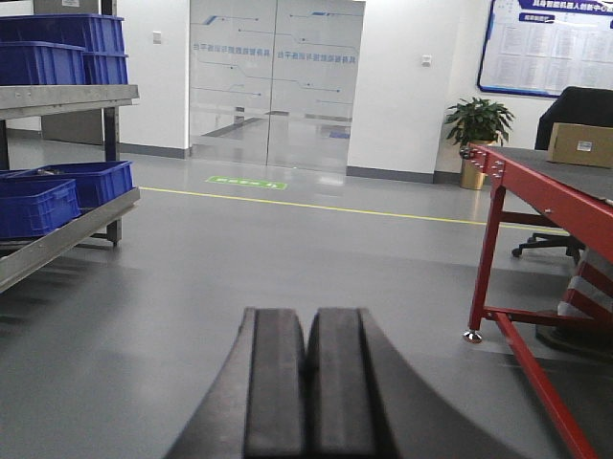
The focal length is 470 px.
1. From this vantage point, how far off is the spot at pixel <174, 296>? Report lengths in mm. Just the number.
2164
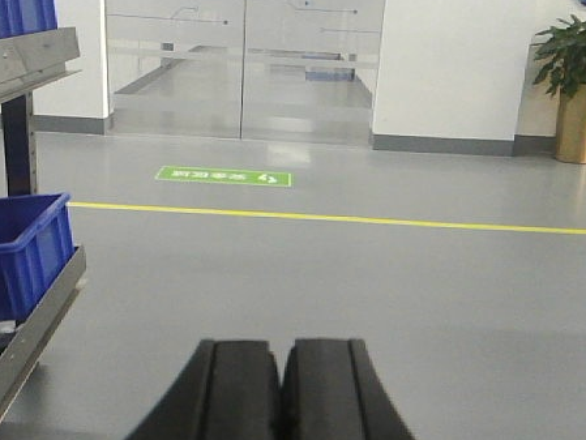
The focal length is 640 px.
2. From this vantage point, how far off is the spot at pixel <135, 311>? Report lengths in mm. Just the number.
2057
